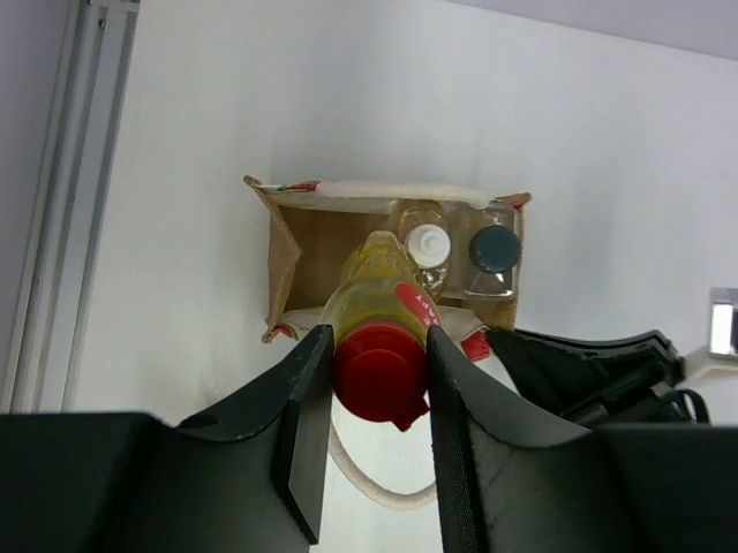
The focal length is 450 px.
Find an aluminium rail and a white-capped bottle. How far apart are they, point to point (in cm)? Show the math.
Aluminium rail: pixel (47, 195), depth ~ 47.3 cm
White-capped bottle: pixel (428, 244), depth ~ 31.0 cm
Gap across the image ~ 38.9 cm
Depth gap = 47.3 - 31.0 = 16.3 cm
Total distance = sqrt(gap across the image**2 + depth gap**2) = sqrt(38.9**2 + 16.3**2) = 42.2 cm
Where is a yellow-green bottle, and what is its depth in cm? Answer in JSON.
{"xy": [367, 297], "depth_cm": 15.8}
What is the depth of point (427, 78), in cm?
50.8
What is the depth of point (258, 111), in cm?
49.0
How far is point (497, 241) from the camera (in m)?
0.325
